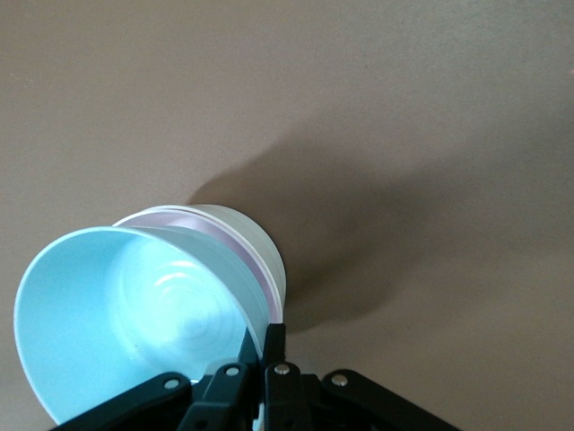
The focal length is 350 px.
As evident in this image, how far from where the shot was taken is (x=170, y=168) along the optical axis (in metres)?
0.23

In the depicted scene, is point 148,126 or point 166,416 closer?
point 166,416

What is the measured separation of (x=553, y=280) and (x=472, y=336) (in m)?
0.05

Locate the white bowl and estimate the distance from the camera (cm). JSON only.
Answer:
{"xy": [258, 244], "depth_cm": 19.2}

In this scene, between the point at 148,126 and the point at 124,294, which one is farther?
the point at 148,126

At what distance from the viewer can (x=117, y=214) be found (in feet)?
0.80

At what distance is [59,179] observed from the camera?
0.25 metres

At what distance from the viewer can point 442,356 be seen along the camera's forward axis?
21.2 cm

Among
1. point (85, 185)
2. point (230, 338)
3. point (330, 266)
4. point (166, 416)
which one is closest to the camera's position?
point (166, 416)

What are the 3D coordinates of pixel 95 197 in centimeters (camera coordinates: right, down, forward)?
(-13.8, -1.4, 24.6)

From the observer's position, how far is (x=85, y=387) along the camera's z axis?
17.4cm

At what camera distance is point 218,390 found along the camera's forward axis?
0.351 ft

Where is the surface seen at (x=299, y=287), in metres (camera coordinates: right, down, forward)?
(0.006, 0.045, 0.222)

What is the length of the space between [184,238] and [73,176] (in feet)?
0.51

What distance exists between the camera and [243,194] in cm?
21.7

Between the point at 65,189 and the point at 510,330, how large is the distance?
308mm

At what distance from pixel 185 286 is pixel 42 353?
0.07 m

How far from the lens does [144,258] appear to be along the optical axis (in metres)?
0.19
